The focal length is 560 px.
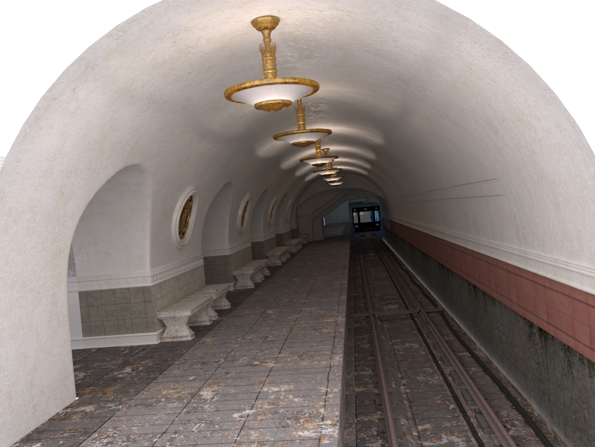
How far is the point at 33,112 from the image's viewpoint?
4.98 meters

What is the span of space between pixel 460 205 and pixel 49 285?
7559 mm

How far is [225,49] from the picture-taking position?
655 cm

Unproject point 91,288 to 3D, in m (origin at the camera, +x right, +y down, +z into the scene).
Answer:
(-3.47, 1.10, 9.46)

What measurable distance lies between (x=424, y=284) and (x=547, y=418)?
40.8 ft

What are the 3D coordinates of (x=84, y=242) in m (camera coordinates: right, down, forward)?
(-3.59, 0.32, 9.44)

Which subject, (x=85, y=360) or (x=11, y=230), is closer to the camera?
(x=11, y=230)

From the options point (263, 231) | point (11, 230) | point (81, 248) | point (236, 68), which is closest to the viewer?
point (11, 230)

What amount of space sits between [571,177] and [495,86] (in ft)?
3.68

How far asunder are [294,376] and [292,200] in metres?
22.2

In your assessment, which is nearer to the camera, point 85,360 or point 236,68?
point 236,68

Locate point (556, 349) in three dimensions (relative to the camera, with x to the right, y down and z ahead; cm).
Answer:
(307, 149, 673)

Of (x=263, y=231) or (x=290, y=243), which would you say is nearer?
(x=263, y=231)

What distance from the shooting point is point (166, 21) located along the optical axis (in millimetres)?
5241

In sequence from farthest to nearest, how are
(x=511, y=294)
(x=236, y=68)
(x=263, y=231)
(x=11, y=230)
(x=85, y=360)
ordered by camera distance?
(x=263, y=231), (x=85, y=360), (x=511, y=294), (x=236, y=68), (x=11, y=230)

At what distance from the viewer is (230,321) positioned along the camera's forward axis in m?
10.8

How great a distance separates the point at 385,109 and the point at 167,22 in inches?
217

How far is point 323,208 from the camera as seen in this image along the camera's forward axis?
3526 centimetres

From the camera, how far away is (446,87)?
21.9ft

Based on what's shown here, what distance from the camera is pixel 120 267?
9.43 meters

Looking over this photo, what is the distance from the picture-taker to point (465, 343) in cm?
1136

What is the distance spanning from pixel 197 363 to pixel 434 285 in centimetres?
1075

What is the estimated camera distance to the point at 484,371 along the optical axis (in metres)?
9.64
